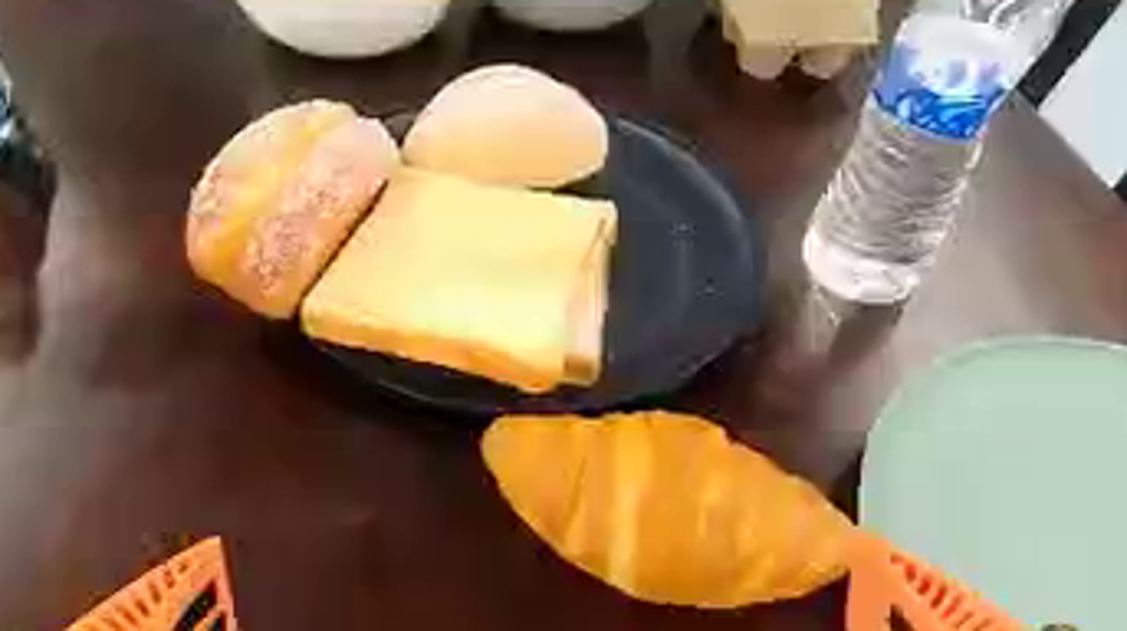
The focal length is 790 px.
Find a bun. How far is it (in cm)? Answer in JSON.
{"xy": [504, 129], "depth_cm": 40.0}
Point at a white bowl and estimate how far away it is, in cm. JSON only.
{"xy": [330, 18], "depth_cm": 48.5}
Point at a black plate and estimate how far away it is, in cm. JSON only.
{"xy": [708, 244], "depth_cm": 41.7}
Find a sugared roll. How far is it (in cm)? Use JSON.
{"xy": [287, 208], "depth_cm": 32.1}
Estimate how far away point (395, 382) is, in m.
0.33
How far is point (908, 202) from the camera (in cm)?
36.0
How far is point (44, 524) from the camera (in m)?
0.28
